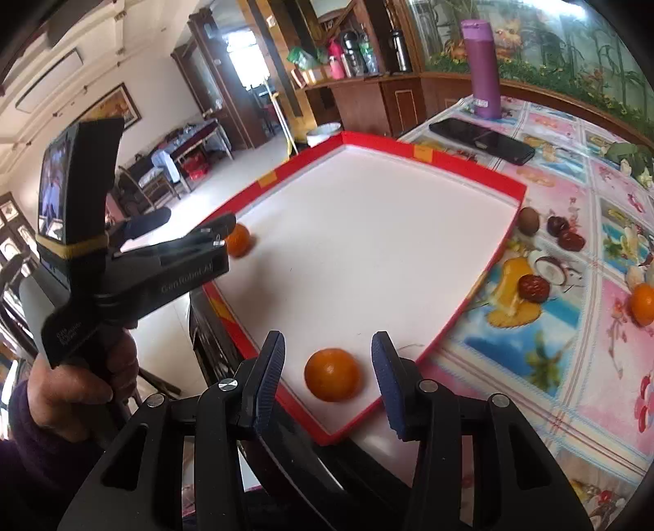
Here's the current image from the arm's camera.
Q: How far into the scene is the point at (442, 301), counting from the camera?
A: Roughly 0.158 metres from the viewpoint.
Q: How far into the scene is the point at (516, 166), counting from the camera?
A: Roughly 0.234 metres from the viewpoint.
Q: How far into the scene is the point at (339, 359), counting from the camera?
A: Roughly 0.133 metres from the viewpoint.
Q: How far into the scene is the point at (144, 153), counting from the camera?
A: Roughly 3.296 metres from the viewpoint.
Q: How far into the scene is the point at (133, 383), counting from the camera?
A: Roughly 0.127 metres from the viewpoint.
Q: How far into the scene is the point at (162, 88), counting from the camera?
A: Roughly 2.909 metres from the viewpoint.
